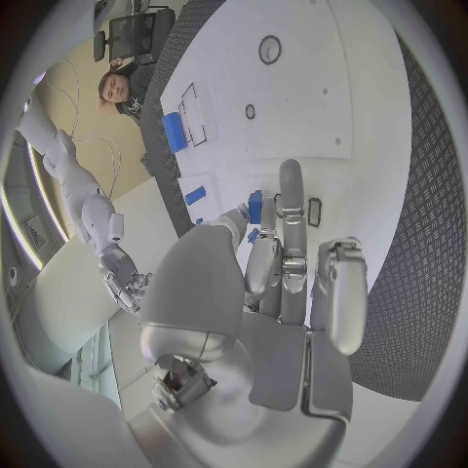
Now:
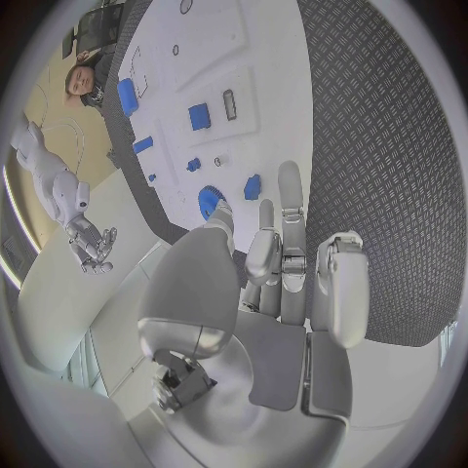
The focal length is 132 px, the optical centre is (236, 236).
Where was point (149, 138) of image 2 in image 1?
[201, 189]
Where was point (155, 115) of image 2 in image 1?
[209, 165]
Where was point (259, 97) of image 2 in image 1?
[347, 217]
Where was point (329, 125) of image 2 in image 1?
[396, 256]
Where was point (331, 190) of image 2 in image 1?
[380, 299]
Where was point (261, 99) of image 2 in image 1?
[348, 220]
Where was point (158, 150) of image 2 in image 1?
[211, 203]
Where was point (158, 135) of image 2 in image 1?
[213, 189]
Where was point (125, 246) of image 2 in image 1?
[152, 252]
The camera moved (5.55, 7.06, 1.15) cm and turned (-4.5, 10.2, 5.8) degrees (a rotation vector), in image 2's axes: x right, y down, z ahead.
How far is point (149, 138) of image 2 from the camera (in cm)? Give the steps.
Match in image 1: (201, 189)
Lens distortion: too large to triangulate
Depth by eye ≈ 18.7 cm
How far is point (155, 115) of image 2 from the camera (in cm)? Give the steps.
Match in image 1: (209, 165)
Lens distortion: too large to triangulate
Depth by eye ≈ 17.0 cm
